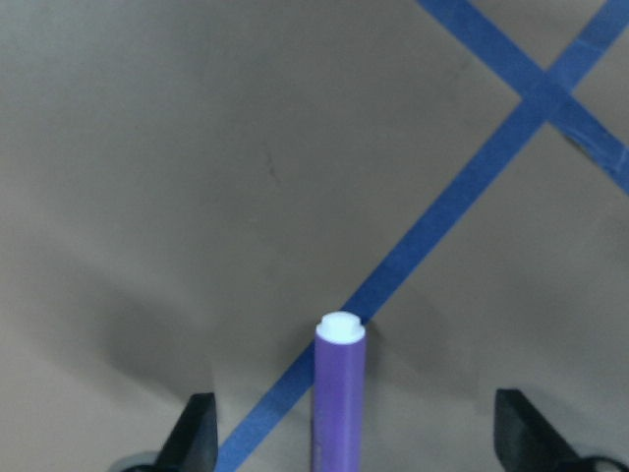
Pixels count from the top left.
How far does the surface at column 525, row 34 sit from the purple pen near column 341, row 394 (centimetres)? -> About 12.3 centimetres.
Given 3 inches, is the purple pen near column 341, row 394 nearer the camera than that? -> No.
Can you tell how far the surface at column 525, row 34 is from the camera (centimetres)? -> 13.6 centimetres, roughly.
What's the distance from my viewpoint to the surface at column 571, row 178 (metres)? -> 0.143 metres, roughly.
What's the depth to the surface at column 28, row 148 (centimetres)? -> It's roughly 13.7 centimetres from the lens.
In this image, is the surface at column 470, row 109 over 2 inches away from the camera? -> Yes.
